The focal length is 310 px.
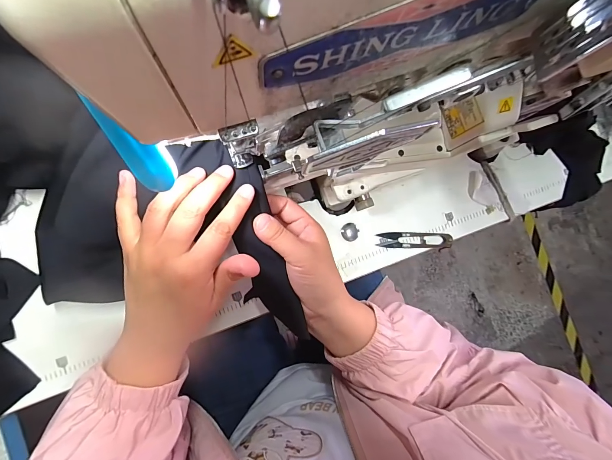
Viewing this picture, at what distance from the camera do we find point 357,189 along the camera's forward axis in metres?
0.332

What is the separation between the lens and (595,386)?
1.435 meters

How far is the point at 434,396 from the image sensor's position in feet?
1.086

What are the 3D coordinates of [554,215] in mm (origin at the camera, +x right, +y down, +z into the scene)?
(1283, -75, 1621)

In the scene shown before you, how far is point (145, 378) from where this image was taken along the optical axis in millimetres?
257

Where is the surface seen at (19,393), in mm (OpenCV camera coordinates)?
(-308, 176, 337)

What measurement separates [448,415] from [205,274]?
0.252 m

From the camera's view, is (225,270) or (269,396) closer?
(225,270)

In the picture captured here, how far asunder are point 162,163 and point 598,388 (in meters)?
2.058

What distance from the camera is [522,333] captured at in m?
1.365

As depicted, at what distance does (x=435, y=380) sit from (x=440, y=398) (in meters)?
0.020

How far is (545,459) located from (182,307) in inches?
11.46

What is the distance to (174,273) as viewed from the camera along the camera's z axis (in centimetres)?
23.3

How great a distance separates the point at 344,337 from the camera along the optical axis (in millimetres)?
303

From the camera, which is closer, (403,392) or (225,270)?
(225,270)

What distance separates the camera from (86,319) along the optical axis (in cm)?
36.5

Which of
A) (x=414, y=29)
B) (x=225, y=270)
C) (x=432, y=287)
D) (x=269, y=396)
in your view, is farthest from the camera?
(x=432, y=287)

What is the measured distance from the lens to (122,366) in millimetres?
258

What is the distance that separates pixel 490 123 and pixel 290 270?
205 millimetres

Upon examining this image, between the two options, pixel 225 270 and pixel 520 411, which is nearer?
pixel 225 270

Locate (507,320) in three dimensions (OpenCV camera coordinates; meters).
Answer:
(0.874, 0.390, 1.363)

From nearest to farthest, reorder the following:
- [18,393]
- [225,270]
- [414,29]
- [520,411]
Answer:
1. [414,29]
2. [225,270]
3. [520,411]
4. [18,393]

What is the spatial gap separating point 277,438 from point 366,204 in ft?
0.863
